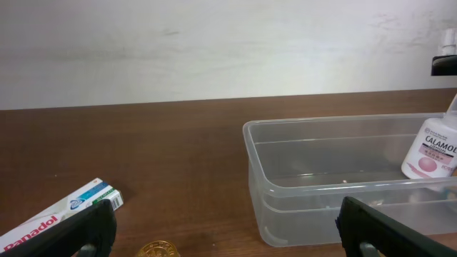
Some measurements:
Question: How far left or right of the fingertips is the box at (97, 191)?
Answer: I'd say 17.2 cm to the left.

Question: Quick sanity check: is the container at (324, 159) closer than 20 cm to the end effector tips? Write 1 for yes and 0 for no.
Answer: 0

Question: Would the hand remain short of the box at (97, 191) following a 28 cm forward move along its axis? Write 1 for yes and 0 for no.
Answer: 0

